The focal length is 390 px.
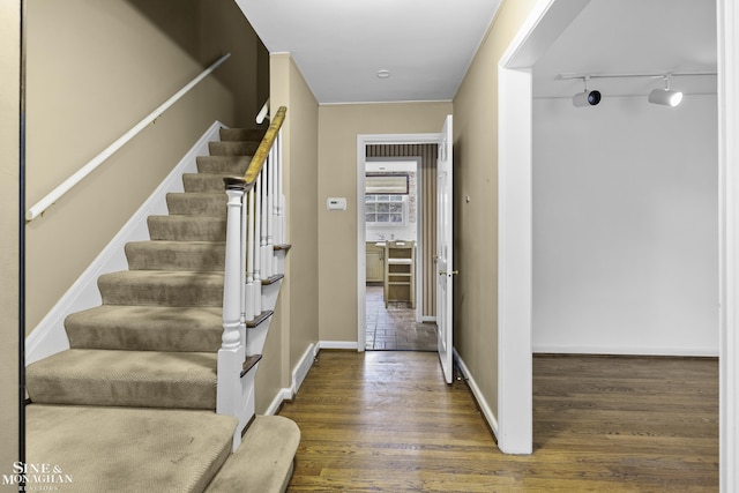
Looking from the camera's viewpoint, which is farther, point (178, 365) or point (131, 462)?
point (178, 365)

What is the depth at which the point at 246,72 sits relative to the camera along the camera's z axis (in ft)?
14.6

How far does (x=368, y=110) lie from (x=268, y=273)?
2126 millimetres

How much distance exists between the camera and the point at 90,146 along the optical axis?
88.4 inches

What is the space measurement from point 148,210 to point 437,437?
2402 mm

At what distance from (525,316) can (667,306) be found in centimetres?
244

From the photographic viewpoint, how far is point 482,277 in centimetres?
246

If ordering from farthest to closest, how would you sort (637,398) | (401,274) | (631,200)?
(401,274) → (631,200) → (637,398)

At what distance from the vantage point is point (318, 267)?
3729 mm

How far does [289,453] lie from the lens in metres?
1.74

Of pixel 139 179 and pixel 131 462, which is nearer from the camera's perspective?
pixel 131 462

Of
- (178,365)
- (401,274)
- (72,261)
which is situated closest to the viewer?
(178,365)

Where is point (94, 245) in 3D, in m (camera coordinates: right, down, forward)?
(-1.62, -0.01, 2.28)

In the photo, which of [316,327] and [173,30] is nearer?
[173,30]

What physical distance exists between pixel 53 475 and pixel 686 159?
15.3 feet

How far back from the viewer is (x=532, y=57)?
6.07ft

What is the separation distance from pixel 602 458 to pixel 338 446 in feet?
4.36

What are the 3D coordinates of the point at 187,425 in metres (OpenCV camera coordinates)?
(-0.73, 0.72, 1.56)

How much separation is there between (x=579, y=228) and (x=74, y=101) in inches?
152

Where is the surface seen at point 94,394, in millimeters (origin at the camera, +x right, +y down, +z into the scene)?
(-1209, 649, 1698)

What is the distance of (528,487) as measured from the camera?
1725 mm

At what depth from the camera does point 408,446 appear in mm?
2043

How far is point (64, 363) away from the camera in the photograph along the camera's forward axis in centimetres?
178
